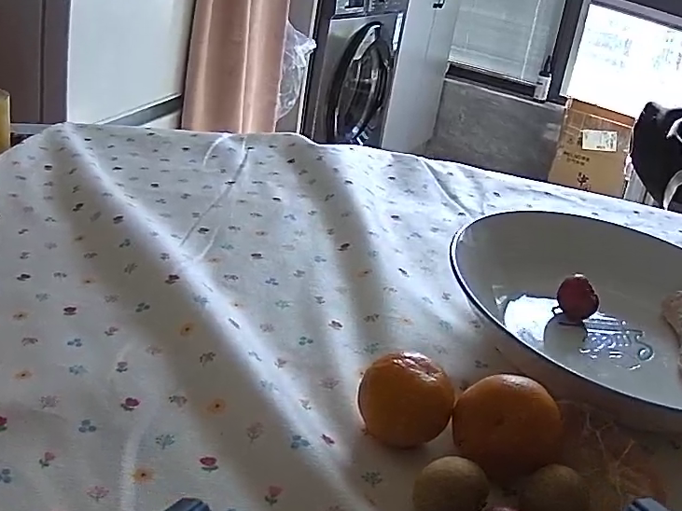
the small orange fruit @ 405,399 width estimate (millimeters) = 39
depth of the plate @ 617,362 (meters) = 0.368
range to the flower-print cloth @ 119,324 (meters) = 0.315
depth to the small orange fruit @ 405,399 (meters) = 0.272
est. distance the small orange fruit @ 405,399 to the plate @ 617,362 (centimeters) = 14.9
